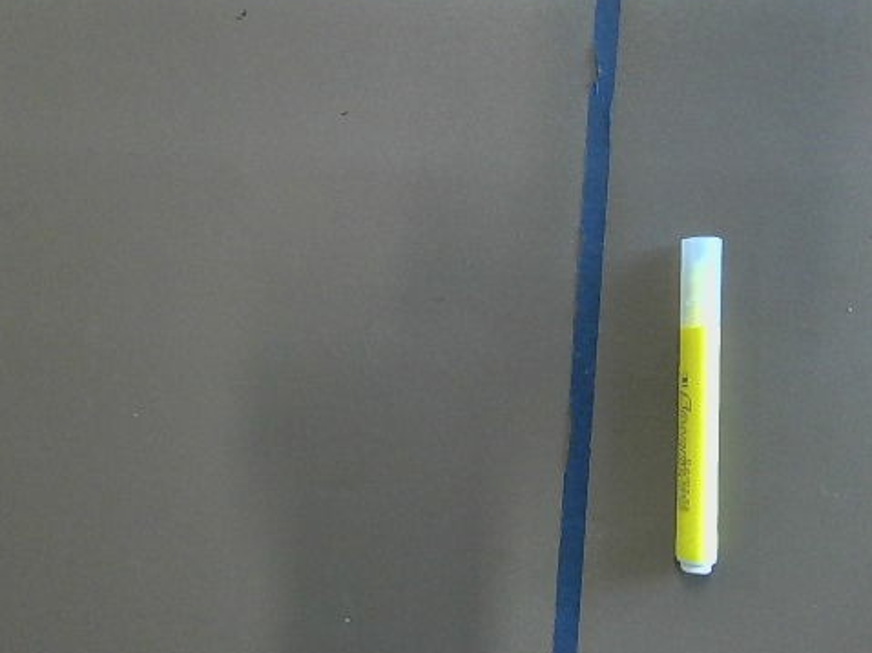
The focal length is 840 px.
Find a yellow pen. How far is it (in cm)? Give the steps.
Position in the image: (697, 455)
Endpoints: (696, 573), (700, 238)
Apparent size = sqrt((700 - 696)^2 + (573 - 238)^2) = 335 px
Physical size: about 13.2 cm
Depth = focal length * physical size / apparent size = 840 * 13.2 / 335 = 33.1 cm
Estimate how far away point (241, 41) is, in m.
0.37
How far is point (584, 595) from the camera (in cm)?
34.9
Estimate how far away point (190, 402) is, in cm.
37.5
